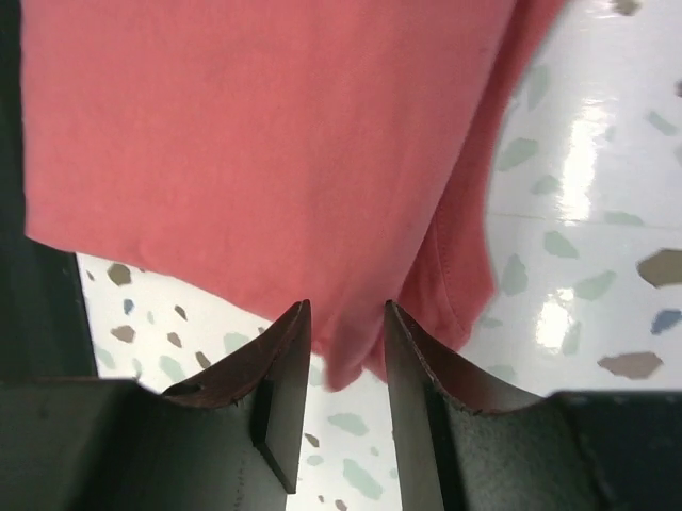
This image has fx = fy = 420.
Question: does the gripper need to shift right to line up with the cloth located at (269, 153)
(yes/no)
Answer: No.

Question: With 6 inches more along my pointing direction, would I still be short of the cloth? (yes/no)
Answer: No.

